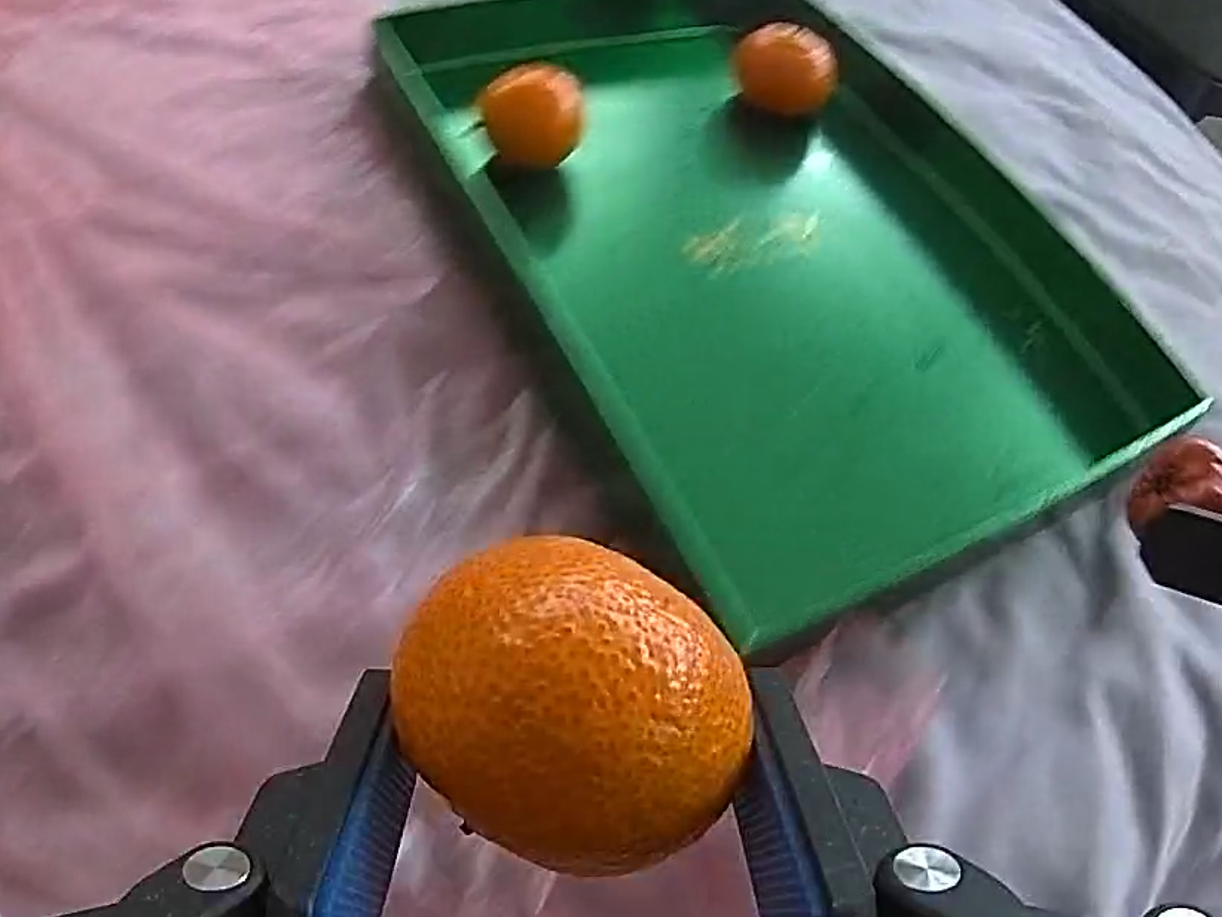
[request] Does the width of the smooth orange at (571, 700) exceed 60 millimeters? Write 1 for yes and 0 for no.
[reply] 0
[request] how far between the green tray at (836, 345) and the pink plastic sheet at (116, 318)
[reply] about 242 millimeters
